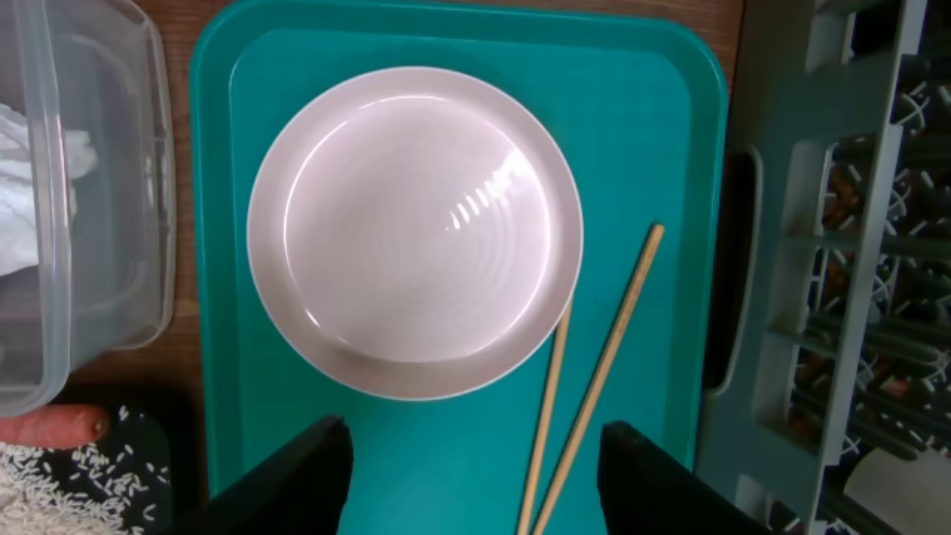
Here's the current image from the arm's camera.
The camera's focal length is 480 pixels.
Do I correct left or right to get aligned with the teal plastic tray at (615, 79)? Right
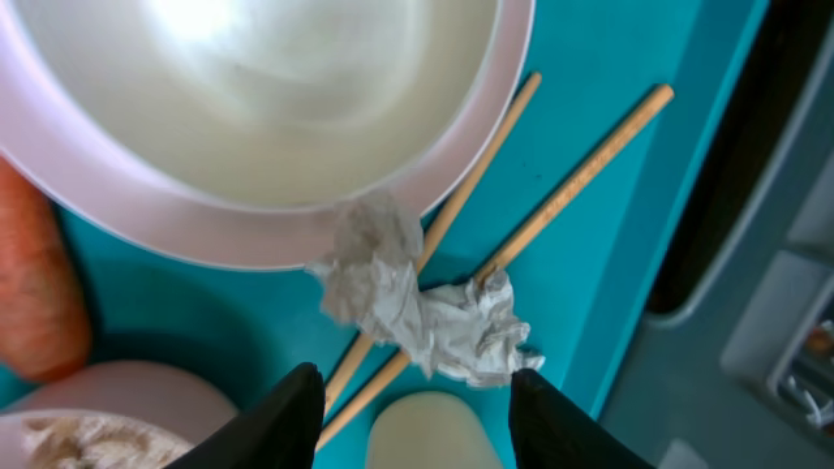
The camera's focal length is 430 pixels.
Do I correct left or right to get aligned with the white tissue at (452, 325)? Right
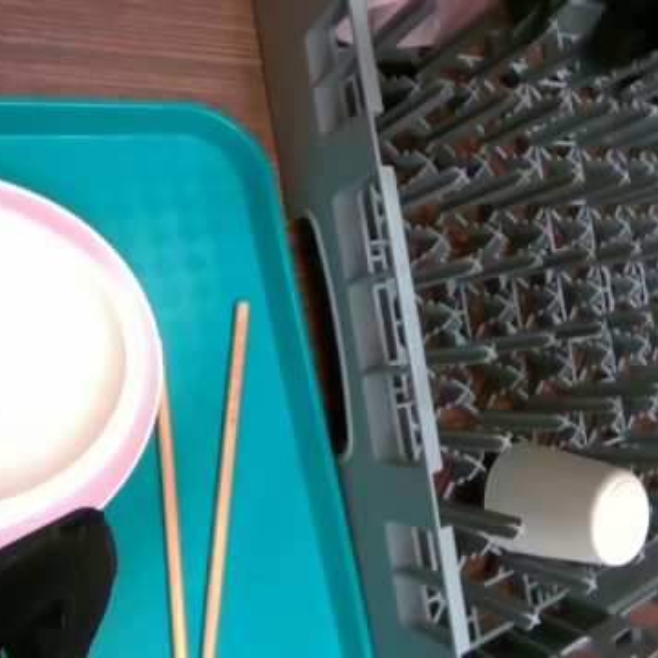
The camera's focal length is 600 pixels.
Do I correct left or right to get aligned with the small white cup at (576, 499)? Right
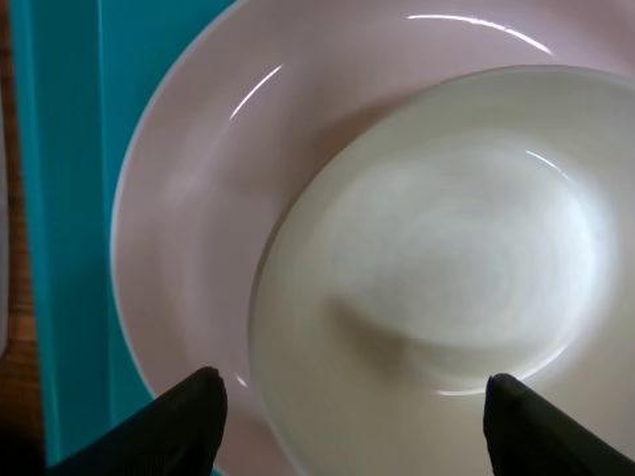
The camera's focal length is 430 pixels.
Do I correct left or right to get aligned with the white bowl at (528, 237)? Right
